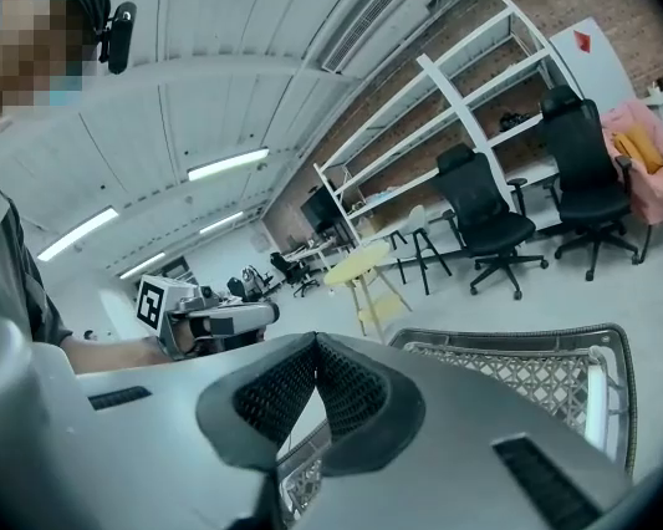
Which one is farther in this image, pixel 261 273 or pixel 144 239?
pixel 261 273

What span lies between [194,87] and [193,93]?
2.94 inches

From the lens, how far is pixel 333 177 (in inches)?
126.64

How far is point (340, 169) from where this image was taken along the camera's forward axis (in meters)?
3.041

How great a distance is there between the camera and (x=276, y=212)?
17.740 feet

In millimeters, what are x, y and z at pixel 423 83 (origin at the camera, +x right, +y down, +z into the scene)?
(950, -1747, 1279)

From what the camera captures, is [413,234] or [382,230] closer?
[413,234]

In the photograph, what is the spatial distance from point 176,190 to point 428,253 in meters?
3.764

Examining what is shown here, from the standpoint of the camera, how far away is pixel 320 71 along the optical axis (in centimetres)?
149.8

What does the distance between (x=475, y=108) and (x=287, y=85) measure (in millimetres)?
2227

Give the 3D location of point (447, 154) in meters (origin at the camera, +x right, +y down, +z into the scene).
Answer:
(1.028, -0.932, 1.349)

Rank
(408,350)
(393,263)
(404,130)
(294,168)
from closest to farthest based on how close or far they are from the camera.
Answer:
(408,350)
(404,130)
(393,263)
(294,168)

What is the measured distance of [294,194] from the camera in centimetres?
442.0

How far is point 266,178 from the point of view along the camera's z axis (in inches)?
165.27

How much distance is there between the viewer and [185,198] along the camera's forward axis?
2756 mm

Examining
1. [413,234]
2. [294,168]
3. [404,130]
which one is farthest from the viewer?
[294,168]

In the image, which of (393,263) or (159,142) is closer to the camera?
(159,142)

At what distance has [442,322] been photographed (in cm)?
135.7

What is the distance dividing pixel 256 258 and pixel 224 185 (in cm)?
243.9

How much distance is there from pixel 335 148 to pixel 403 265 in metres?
2.253

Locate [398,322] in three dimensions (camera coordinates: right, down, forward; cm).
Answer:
(61.0, 53.2, 166.6)

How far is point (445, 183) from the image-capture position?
142.7cm

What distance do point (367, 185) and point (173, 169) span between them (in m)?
2.953
